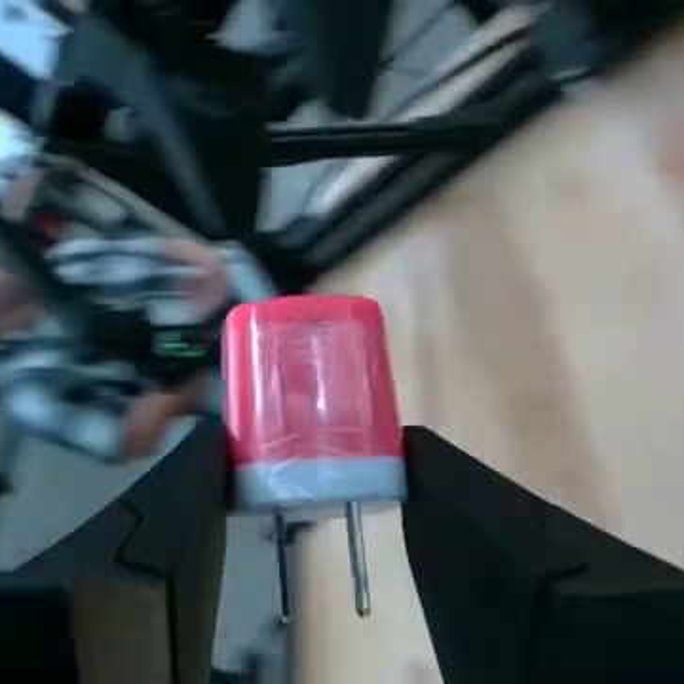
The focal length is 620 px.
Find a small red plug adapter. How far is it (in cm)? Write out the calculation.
Pixel: (303, 398)
Opposite edges: (234, 464), (400, 450)
Size in the image = √((400 − 234)² + (464 − 450)²) = 167 px
Real size ≈ 2.6 cm
Depth = focal length × real size / size in the image = 620 × 2.6 / 167 = 9.7 cm
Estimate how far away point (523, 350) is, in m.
0.399
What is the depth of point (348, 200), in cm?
63.7
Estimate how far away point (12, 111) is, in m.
0.519
